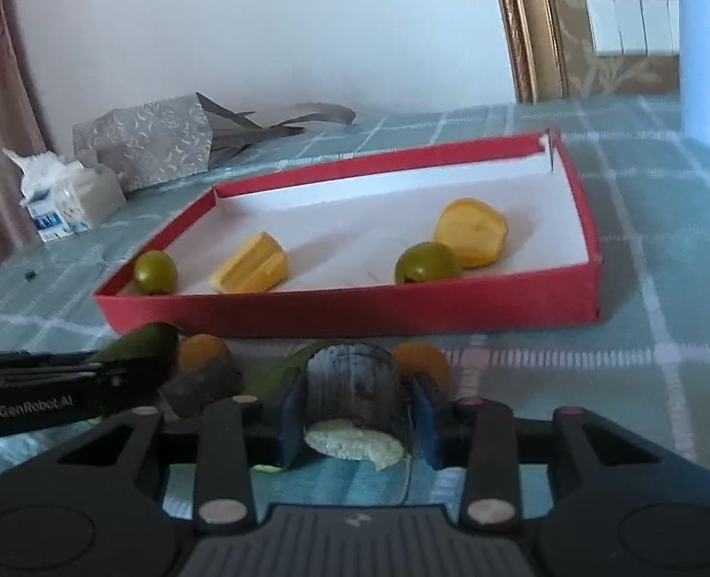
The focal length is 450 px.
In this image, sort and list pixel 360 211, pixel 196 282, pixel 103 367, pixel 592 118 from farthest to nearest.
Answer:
pixel 592 118
pixel 360 211
pixel 196 282
pixel 103 367

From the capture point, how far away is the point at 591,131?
418 mm

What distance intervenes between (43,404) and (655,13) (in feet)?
2.584

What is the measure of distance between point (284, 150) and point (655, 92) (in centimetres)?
57.2

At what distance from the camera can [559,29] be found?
0.545 metres

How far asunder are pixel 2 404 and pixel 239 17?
86.0 cm

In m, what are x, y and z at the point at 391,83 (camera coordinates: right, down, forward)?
(0.065, -0.365, 0.761)

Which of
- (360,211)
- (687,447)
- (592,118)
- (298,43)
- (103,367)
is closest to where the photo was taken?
(687,447)

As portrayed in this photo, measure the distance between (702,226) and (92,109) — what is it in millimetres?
1265

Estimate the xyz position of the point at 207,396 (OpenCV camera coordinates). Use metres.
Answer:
(-0.062, 0.046, 0.183)

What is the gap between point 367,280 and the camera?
27.9 centimetres

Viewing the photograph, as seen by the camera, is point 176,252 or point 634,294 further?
point 176,252

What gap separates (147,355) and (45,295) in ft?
0.959

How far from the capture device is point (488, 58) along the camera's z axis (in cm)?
68.0

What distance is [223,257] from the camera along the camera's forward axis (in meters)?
0.360

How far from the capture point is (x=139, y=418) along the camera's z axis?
3.29 inches

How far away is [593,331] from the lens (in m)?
0.195

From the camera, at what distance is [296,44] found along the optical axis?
30.22 inches

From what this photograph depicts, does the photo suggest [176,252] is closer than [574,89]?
Yes

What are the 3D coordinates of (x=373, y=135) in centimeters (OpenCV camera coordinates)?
(2.4, -19.9, 57.3)

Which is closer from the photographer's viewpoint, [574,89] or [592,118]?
[592,118]

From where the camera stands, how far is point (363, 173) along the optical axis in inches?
15.03

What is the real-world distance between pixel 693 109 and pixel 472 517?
18.62 inches
